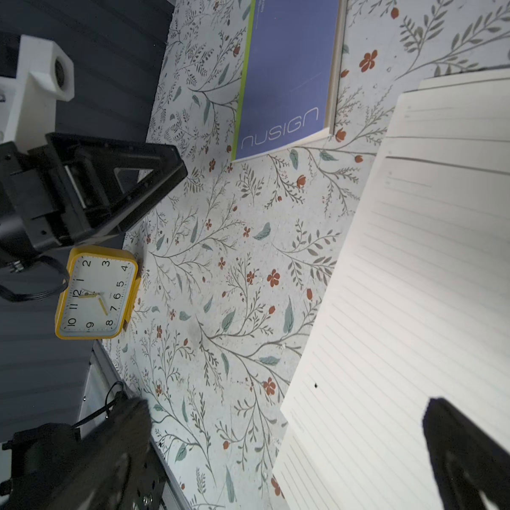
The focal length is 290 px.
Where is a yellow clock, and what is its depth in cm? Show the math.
Location: (96, 301)
Edge pixels: (88, 339), (109, 248)
Size in the image = sqrt((109 - 88)^2 + (339 - 248)^2) = 93 px
Actual size ≈ 15.6 cm
Distance from the camera = focal length * actual size / size in the image = 290 * 15.6 / 93 = 48.6 cm
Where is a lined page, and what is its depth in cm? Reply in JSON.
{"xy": [306, 491], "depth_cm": 22.9}
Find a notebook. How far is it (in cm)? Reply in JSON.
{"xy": [289, 83], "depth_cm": 30.1}
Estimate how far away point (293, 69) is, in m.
0.301
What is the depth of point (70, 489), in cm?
6.2
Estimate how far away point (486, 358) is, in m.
0.157
